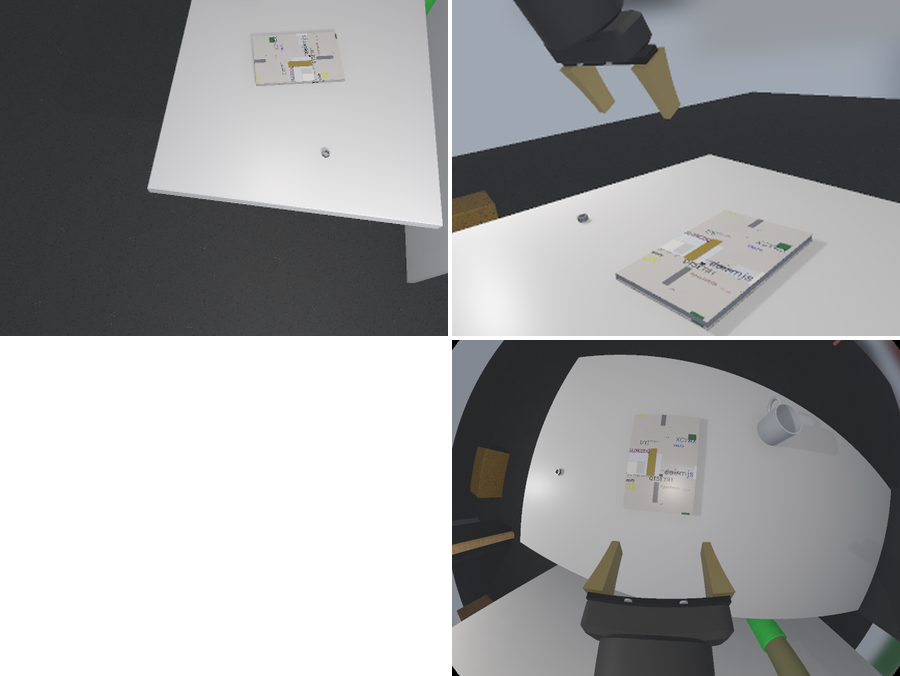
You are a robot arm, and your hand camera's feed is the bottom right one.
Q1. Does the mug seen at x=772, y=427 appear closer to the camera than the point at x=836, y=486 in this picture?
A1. Yes.

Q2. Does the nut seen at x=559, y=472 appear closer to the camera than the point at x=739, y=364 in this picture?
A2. Yes.

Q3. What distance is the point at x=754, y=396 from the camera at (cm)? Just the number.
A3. 34

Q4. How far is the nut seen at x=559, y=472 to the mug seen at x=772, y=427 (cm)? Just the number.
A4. 50

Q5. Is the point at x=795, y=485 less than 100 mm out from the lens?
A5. No.

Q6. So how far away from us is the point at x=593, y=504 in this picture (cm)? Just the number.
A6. 36

